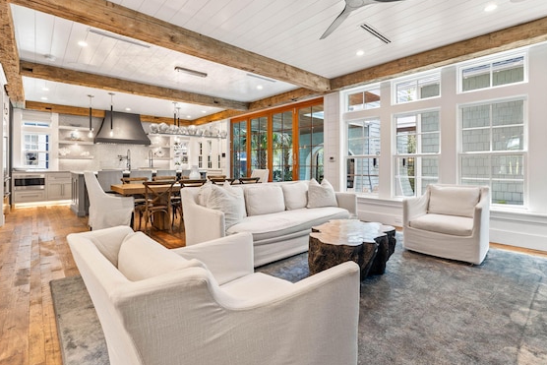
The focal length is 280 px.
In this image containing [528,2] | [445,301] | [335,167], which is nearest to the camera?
[445,301]

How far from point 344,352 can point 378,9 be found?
333 centimetres

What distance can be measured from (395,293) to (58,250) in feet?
13.6

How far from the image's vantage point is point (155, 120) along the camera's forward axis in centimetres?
1038

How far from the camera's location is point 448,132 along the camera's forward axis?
14.9 ft

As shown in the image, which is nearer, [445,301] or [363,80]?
[445,301]

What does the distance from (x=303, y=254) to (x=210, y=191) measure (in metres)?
1.42

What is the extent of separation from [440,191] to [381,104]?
221cm

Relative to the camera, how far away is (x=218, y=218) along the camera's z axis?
296cm

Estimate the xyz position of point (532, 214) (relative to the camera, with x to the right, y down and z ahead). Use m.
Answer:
(3.55, 0.44, 3.74)

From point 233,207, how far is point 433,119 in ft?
12.9

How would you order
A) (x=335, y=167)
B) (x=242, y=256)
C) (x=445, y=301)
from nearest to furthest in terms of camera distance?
(x=242, y=256)
(x=445, y=301)
(x=335, y=167)

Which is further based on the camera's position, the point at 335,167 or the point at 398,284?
the point at 335,167

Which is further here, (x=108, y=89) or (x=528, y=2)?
(x=108, y=89)

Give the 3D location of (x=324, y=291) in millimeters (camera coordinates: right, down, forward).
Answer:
(205, 435, 1140)

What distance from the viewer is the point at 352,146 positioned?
19.8 feet

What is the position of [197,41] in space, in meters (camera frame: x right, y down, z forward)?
(-0.99, -1.85, 3.67)

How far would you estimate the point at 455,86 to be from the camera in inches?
174

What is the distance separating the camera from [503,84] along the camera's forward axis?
4.03 metres

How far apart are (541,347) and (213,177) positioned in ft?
19.1

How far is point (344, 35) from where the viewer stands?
3.70 m

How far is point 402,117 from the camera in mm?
5254

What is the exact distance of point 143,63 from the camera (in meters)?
4.86
